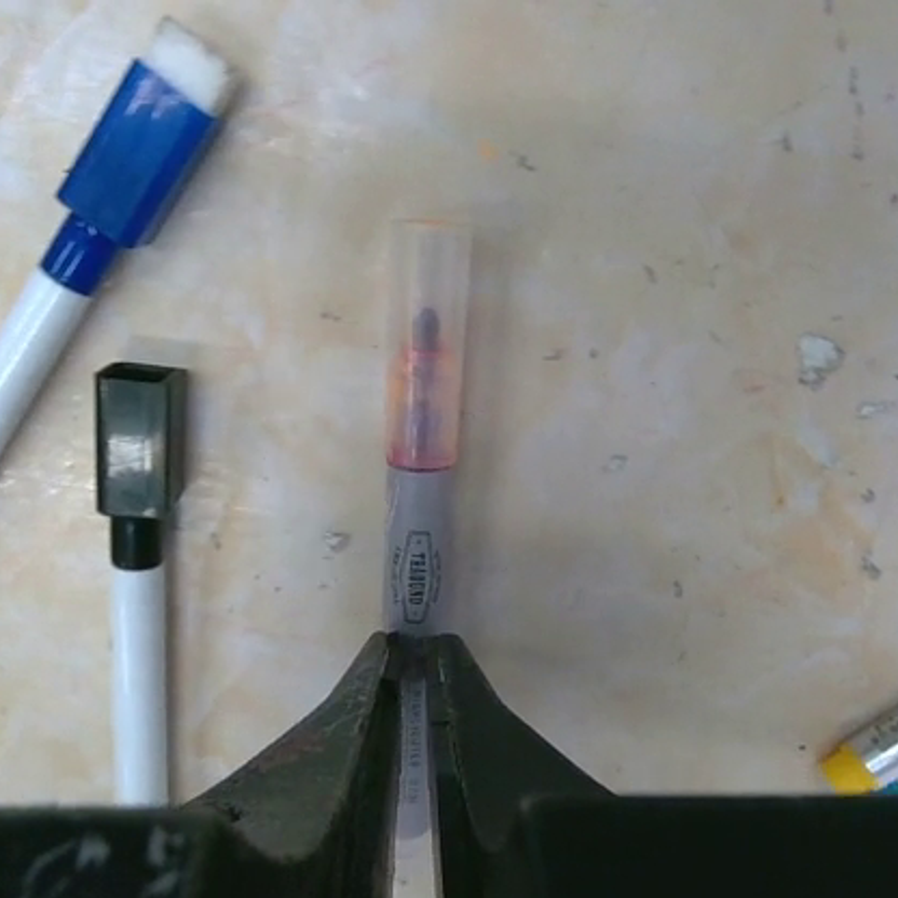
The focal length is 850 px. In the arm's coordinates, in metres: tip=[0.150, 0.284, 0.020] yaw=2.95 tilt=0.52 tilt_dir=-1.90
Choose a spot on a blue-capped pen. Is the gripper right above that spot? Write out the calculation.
Blue-capped pen: pixel (152, 134)
Spot straight below the gripper: (412, 612)
Error right in the image: about -0.038 m
Error up in the image: about 0.081 m
Image right, in the arm's axes = (cos(yaw), sin(yaw)) = (cos(2.95), sin(2.95)) = (-0.982, 0.190)
Image up, in the arm's axes = (-sin(yaw), cos(yaw)) = (-0.190, -0.982)
Move = error right * image right + error up * image up = -0.038 * (-0.982, 0.190) + 0.081 * (-0.190, -0.982) = (0.022, -0.087) m
Goal = tip + move = (0.150, 0.284) + (0.022, -0.087) = (0.172, 0.197) m
Distance to move = sqrt(0.022^2 + (-0.087)^2) = 0.090 m
Lined up (within 0.02 m)? 0.090 >= 0.02, so no
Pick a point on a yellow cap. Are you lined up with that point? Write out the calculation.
Yellow cap: pixel (842, 767)
Spot straight below the gripper: (412, 612)
Error right in the image: about 0.087 m
Error up in the image: about -0.033 m
Image right, in the arm's axes = (cos(yaw), sin(yaw)) = (cos(2.95), sin(2.95)) = (-0.982, 0.190)
Image up, in the arm's axes = (-sin(yaw), cos(yaw)) = (-0.190, -0.982)
Move = error right * image right + error up * image up = 0.087 * (-0.982, 0.190) + (-0.033) * (-0.190, -0.982) = (-0.079, 0.049) m
Goal = tip + move = (0.150, 0.284) + (-0.079, 0.049) = (0.071, 0.333) m
Distance to move = sqrt((-0.079)^2 + 0.049^2) = 0.093 m
Lined up (within 0.02 m)? 0.093 >= 0.02, so no
